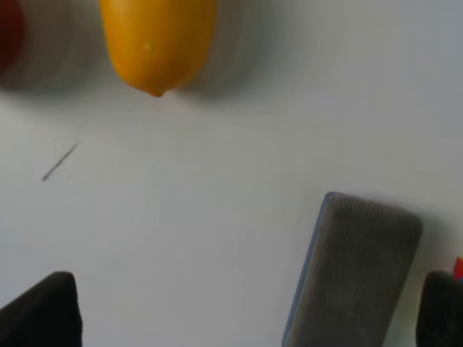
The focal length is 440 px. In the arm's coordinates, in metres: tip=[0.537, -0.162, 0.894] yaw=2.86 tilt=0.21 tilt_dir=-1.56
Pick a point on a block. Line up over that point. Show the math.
Block: pixel (355, 267)
Spot straight below the gripper: (244, 172)
Offset right in the image ≈ 0.067 m
Offset up in the image ≈ -0.053 m
Image right, in the arm's axes = (cos(yaw), sin(yaw)) = (cos(2.86), sin(2.86)) = (-0.961, 0.278)
Image up, in the arm's axes = (-sin(yaw), cos(yaw)) = (-0.278, -0.961)
Move = offset right × image right + offset up × image up = 0.067 × (-0.961, 0.278) + (-0.053) × (-0.278, -0.961) = (-0.050, 0.070) m
Target = tip + move = (0.537, -0.162) + (-0.050, 0.070) = (0.487, -0.092) m
Distance to move = √((-0.050)² + 0.070²) = 0.086 m
Lined up before moving (within 0.02 m)? 0.086 ≥ 0.02, so no
